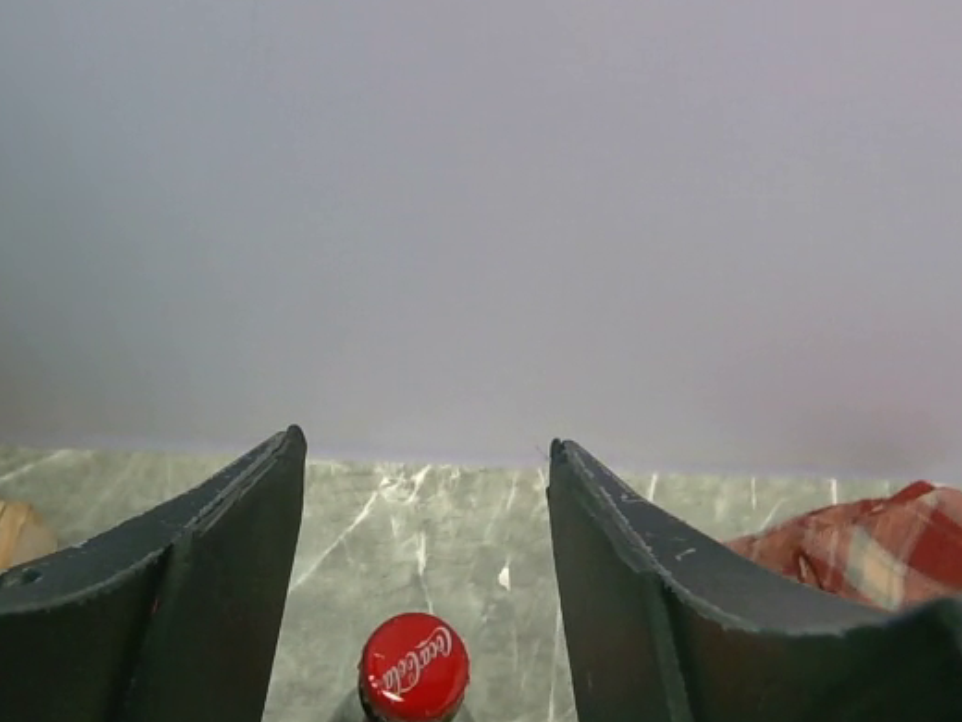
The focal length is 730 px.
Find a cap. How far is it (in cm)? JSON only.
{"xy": [413, 671], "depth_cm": 17.7}
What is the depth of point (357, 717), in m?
0.211
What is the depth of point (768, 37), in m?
0.318
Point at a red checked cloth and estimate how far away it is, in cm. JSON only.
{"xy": [927, 541], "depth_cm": 50.4}
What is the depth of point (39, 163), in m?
0.364
